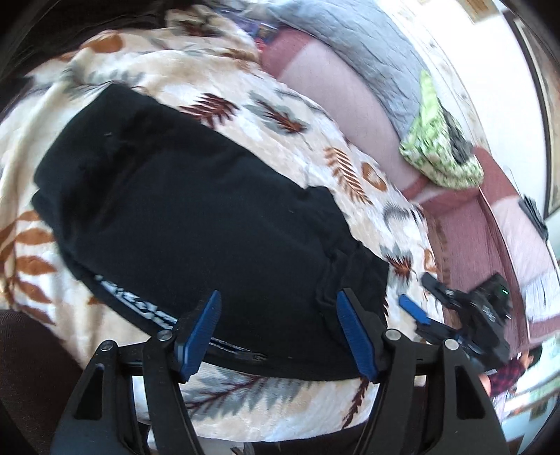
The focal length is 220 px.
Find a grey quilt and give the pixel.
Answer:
(368, 46)

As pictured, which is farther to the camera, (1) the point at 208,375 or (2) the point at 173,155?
(2) the point at 173,155

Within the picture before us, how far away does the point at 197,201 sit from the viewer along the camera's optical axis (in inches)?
6.34

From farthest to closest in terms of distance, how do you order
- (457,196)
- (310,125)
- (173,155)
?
(457,196)
(310,125)
(173,155)

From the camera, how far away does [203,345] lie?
0.079 metres

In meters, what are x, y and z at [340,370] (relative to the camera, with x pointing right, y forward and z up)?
(0.065, 0.189, -0.144)

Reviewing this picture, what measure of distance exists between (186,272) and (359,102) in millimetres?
675

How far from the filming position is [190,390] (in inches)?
4.57

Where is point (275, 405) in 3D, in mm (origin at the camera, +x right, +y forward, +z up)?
(-3, 145, -149)

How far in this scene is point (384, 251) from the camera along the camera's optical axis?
0.398m

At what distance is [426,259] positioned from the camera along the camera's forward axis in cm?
60.0

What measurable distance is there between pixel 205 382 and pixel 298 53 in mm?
718

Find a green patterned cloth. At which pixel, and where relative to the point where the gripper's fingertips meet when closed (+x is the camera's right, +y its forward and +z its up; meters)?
(437, 147), offset (0.502, 0.374, 0.310)

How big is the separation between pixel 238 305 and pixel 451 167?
2.662 feet

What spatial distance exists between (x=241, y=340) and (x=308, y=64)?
0.666 metres

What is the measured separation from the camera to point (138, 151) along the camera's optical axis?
0.422 feet

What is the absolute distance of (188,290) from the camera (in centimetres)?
13.3

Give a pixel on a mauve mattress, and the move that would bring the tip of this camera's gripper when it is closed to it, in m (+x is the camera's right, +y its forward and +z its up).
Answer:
[350,104], offset (0.219, 0.421, 0.434)

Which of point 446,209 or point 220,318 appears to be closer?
point 220,318

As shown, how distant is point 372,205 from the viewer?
457 millimetres
